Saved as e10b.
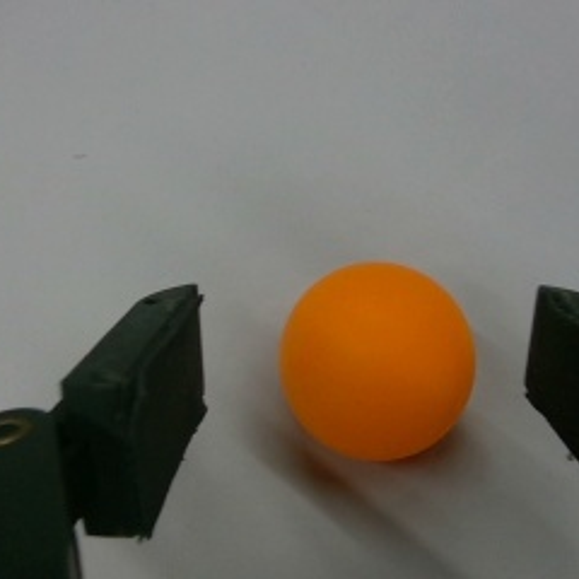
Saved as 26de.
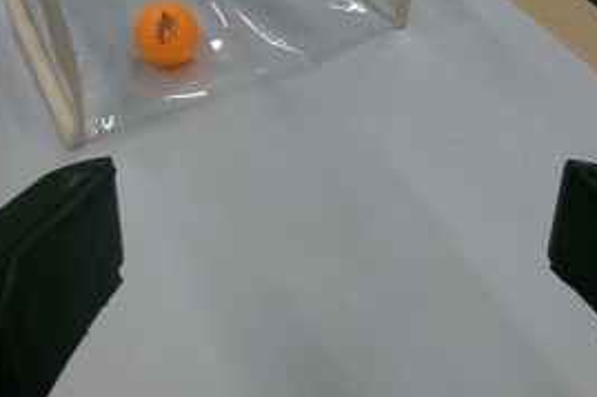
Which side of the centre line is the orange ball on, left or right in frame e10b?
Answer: Right.
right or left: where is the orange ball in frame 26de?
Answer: Left.
